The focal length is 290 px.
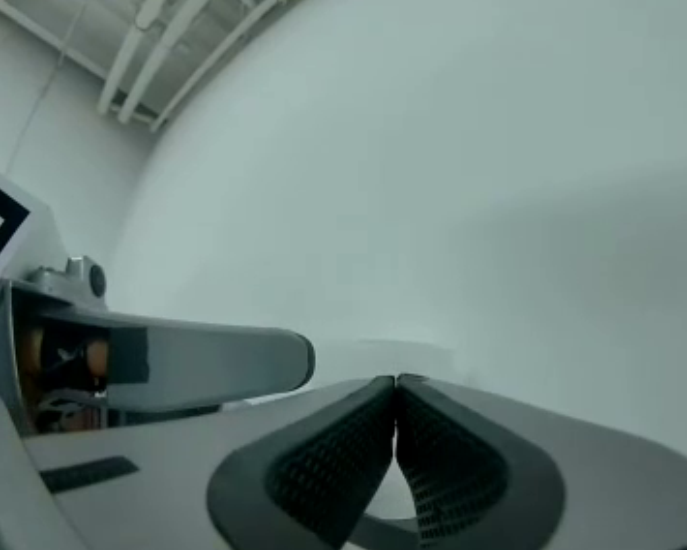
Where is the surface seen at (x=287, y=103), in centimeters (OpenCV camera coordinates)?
(-13.4, -36.5, 57.2)

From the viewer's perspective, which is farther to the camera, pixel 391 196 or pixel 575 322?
pixel 391 196

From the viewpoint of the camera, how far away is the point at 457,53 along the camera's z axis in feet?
0.98

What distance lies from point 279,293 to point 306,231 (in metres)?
0.09

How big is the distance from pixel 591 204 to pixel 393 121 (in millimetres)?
259

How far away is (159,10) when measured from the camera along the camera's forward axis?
1032 mm

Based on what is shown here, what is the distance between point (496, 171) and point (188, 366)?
0.27m

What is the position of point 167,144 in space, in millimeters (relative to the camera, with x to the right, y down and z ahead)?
(-992, -668, 1427)

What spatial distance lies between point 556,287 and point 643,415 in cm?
10.9

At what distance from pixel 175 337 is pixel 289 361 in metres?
0.05

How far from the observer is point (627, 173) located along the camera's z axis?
152 millimetres

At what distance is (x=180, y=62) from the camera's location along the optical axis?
55.57 inches

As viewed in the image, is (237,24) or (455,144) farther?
(237,24)

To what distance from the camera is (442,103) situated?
0.29 metres

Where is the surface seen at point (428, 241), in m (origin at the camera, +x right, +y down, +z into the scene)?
(0.079, -0.031, 0.263)

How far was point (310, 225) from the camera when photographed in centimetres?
38.6

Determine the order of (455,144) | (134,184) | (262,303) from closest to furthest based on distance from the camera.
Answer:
1. (455,144)
2. (262,303)
3. (134,184)

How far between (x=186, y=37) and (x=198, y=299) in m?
1.60

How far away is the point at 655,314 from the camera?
0.427ft

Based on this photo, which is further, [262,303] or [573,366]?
[262,303]

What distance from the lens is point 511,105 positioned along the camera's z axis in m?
0.23

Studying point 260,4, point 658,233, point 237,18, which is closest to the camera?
point 658,233

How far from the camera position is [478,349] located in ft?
0.69
